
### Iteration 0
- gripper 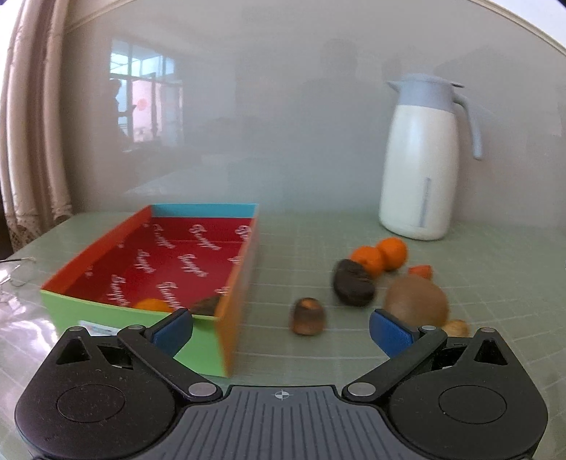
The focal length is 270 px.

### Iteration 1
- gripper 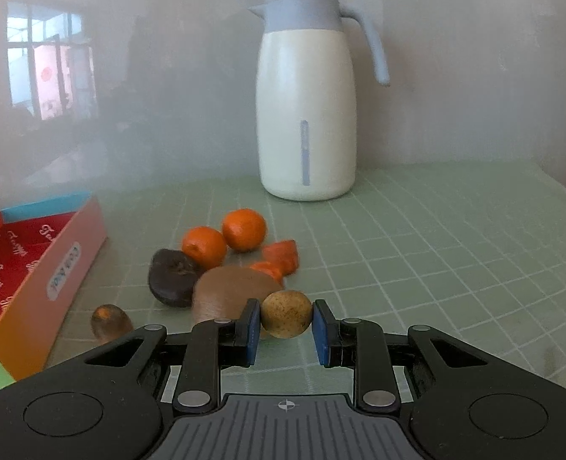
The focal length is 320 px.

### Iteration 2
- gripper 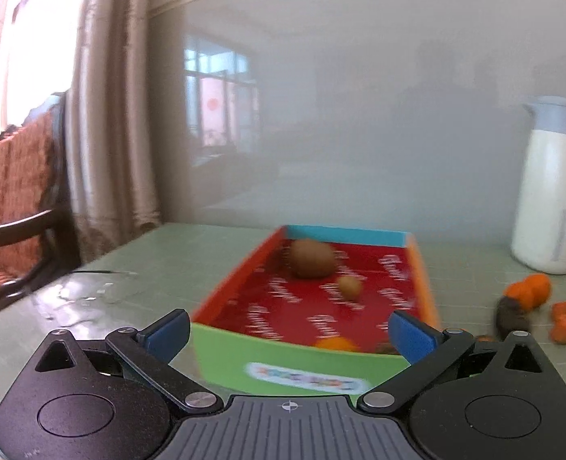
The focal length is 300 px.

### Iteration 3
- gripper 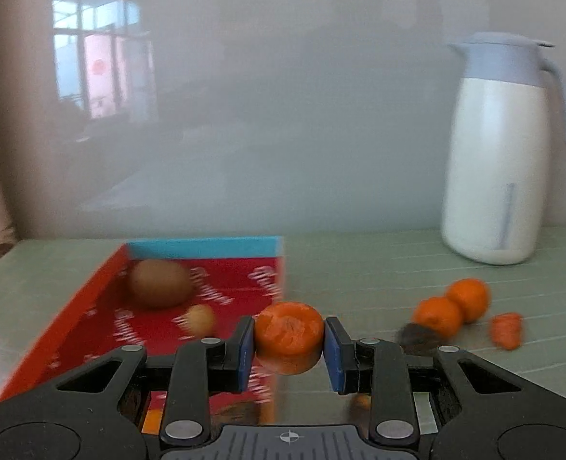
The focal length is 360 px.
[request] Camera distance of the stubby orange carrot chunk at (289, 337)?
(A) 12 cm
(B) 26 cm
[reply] (A)
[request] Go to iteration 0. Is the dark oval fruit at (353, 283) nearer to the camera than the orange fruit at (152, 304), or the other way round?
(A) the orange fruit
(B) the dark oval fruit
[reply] (A)
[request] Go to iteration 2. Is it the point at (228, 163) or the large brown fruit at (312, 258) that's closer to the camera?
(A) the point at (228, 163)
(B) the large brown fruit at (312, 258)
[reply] (B)
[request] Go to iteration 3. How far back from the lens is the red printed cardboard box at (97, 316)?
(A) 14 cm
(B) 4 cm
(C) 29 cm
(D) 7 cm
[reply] (C)
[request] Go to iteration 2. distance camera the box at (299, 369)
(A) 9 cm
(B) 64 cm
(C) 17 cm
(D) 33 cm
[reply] (C)
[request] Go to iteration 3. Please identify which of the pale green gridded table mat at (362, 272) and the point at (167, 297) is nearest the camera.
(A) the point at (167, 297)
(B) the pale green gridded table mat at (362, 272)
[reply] (A)
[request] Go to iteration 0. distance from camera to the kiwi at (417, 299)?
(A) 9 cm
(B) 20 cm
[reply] (B)
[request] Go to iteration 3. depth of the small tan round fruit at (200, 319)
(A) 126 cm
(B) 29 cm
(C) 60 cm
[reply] (B)
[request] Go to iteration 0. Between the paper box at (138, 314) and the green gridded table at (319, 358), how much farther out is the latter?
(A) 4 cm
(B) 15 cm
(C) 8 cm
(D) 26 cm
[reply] (A)
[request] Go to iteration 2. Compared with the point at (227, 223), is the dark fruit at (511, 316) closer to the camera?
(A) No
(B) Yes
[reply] (B)
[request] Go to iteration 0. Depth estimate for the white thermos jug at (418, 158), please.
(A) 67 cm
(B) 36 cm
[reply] (B)
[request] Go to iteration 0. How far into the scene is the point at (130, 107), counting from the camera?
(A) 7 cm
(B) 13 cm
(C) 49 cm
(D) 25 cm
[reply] (C)
